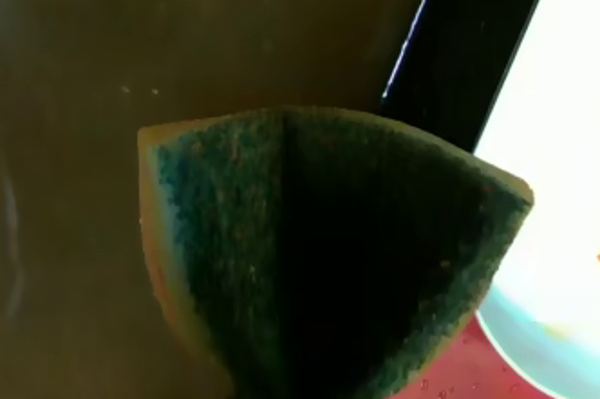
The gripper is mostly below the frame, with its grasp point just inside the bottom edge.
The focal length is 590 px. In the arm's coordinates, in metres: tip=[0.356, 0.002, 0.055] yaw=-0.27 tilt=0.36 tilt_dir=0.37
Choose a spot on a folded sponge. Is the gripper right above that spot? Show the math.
Folded sponge: at (324, 257)
Going straight down, the gripper lands at: (232, 257)
Error right in the picture ≈ -0.001 m
Error up in the picture ≈ 0.029 m
Picture right, in the arm's axes = (cos(yaw), sin(yaw)) = (cos(-0.27), sin(-0.27)) = (0.964, -0.267)
Picture up, in the arm's axes = (-sin(yaw), cos(yaw)) = (0.267, 0.964)
Move = error right × picture right + error up × picture up = -0.001 × (0.964, -0.267) + 0.029 × (0.267, 0.964) = (0.007, 0.028) m
Goal = tip + move = (0.356, 0.002) + (0.007, 0.028) = (0.363, 0.030) m
Length of the move = √(0.007² + 0.028²) = 0.029 m
Lined up (within 0.02 m)? 0.029 ≥ 0.02, so no
